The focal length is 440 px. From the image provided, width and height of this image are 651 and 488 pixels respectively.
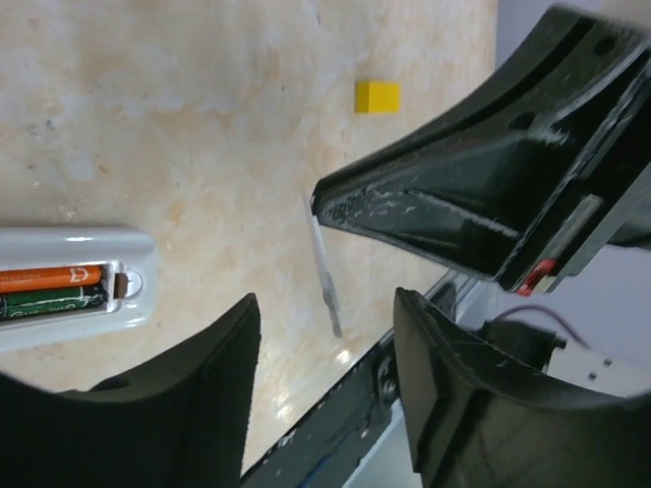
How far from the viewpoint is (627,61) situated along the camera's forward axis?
0.432 ft

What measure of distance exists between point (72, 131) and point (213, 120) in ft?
0.252

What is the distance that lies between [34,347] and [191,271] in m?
0.085

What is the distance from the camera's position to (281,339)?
0.334 m

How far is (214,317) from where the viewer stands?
0.276 m

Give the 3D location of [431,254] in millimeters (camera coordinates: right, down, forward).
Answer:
(44, 4, 179)

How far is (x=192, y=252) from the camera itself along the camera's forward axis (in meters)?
0.255

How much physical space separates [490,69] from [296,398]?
48.7cm

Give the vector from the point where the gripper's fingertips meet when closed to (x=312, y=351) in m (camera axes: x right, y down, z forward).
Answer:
(-0.013, 0.071, 0.220)

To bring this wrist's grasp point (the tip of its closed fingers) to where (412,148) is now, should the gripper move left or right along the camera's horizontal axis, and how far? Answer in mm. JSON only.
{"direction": "right", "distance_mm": 31}

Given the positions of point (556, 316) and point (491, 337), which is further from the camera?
point (556, 316)

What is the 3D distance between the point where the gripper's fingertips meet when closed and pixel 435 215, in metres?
0.058

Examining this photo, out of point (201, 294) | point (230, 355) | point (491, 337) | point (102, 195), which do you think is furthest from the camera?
point (491, 337)

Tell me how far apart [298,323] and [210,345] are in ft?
0.842

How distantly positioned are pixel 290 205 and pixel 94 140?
14.1 centimetres

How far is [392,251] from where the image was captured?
1.469ft

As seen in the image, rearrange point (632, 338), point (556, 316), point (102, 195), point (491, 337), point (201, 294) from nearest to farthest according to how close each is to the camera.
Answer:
point (102, 195)
point (201, 294)
point (491, 337)
point (632, 338)
point (556, 316)

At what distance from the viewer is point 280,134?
0.293 meters

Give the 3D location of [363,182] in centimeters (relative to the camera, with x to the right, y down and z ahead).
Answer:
(1.4, -2.3, 16.3)

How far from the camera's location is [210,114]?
247mm

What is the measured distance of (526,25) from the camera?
23.20 inches

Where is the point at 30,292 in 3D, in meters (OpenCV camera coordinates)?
(-0.117, 0.019, 0.174)

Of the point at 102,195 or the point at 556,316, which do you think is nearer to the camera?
the point at 102,195

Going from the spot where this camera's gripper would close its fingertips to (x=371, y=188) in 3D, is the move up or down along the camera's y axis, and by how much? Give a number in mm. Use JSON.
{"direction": "up", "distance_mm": 40}

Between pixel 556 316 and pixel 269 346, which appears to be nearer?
pixel 269 346

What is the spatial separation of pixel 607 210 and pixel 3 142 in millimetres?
231

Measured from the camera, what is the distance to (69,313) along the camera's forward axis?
7.37 inches
